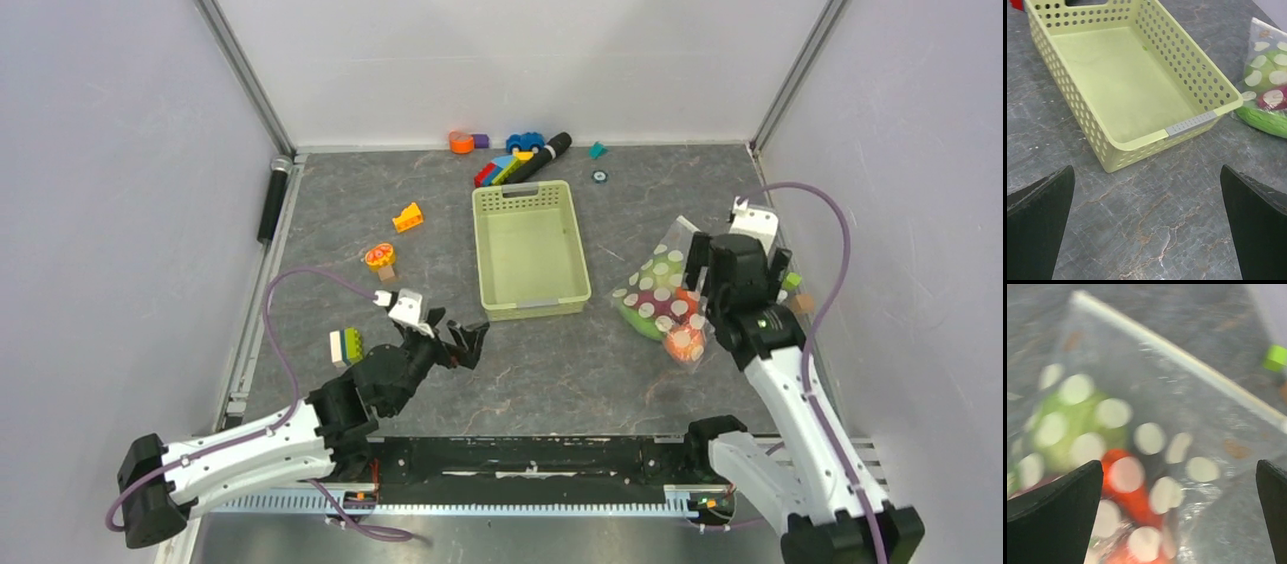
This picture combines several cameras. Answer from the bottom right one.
**How far must I translate sideways so my jaws align with the carrot at column 1134, row 499?
Options: 0.04 meters left | 0.04 meters right**
0.04 meters left

**Quick sanity check: is the small green cube at column 1277, row 357 closer than 0.2 meters to the end effector tips?
Options: Yes | No**
No

**What depth would a depth sensor at the camera report for the carrot at column 1134, row 499?
Options: 0.22 meters | 0.33 meters**
0.22 meters

**Which direction and how far sideways to align the fingertips with the bag at column 1218, row 402?
Options: 0.04 meters right | 0.04 meters left**
0.04 meters right

**Is the robot's tool lined up with the zipper at column 1187, row 359, allowing 0.01 meters of error?
Options: No | Yes**
No

**What's the camera depth reading for the bag at column 1218, row 402?
Options: 1.19 meters | 0.25 meters | 0.12 meters | 0.55 meters**
0.25 meters

